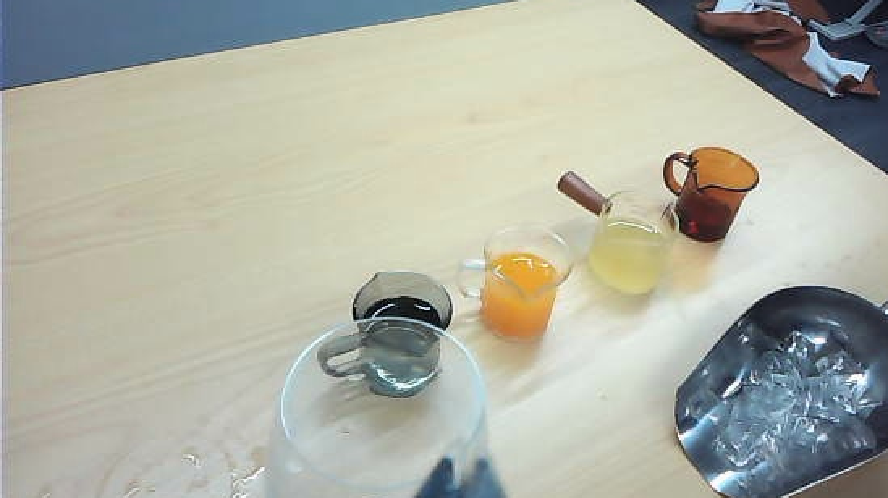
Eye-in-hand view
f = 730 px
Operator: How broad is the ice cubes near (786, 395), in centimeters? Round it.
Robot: 11 cm
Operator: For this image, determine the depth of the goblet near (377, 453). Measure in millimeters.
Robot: 433 mm
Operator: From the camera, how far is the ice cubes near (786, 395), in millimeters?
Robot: 472 mm
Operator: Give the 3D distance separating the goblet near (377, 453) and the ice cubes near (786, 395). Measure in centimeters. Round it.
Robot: 26 cm
